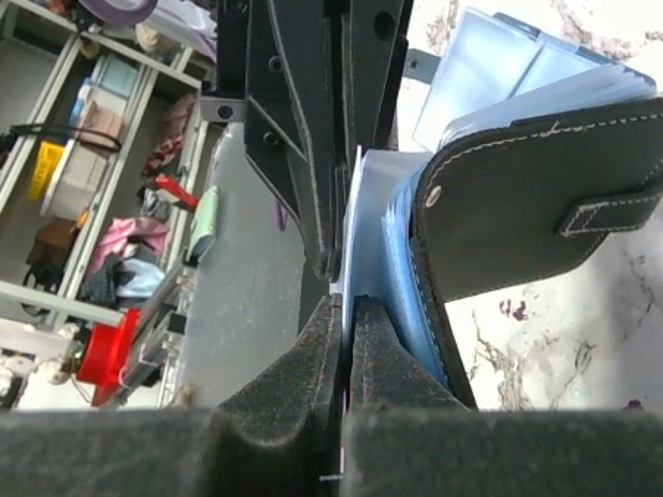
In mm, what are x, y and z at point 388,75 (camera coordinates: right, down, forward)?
(20, -60, 199)

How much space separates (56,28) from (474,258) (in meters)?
2.918

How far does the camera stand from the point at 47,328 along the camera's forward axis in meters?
1.168

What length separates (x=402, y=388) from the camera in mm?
87

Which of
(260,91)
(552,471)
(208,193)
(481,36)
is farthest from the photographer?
(208,193)

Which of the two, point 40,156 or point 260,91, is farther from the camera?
point 40,156

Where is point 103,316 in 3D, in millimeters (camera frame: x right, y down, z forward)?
(-787, 236, 2071)

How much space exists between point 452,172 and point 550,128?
27 mm

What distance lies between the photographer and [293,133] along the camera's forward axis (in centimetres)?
20.0

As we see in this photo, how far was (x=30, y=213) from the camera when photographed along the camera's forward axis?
2397mm

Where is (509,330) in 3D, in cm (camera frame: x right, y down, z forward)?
(8.9, 4.1, 28.3)

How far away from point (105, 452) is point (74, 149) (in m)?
2.553

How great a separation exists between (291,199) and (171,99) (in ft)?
10.240

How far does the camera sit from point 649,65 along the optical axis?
25.3 cm

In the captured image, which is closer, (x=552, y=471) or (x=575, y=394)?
(x=552, y=471)

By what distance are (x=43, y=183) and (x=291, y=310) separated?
2093mm

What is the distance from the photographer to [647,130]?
5.52 inches

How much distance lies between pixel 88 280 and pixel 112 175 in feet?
1.540

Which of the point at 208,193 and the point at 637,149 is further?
the point at 208,193

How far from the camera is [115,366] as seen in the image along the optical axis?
3.584 ft

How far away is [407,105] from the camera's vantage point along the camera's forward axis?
46.8 cm

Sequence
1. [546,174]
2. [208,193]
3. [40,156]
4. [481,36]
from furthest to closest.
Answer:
[40,156], [208,193], [481,36], [546,174]

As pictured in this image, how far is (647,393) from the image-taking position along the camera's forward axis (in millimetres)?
207
